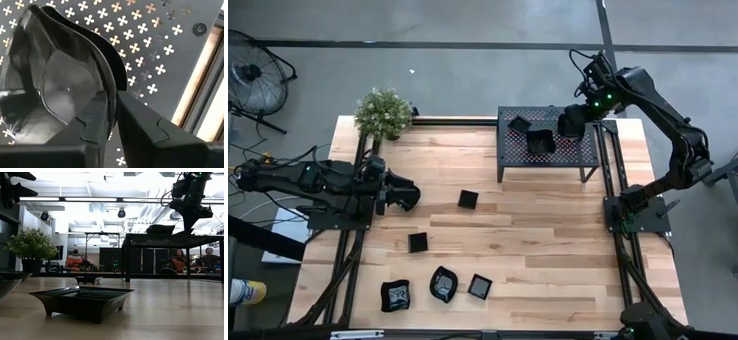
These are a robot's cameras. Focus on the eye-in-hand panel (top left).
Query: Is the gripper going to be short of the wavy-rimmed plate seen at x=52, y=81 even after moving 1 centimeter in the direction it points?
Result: yes
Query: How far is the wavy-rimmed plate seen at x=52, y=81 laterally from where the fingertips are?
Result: left 4.0 centimeters
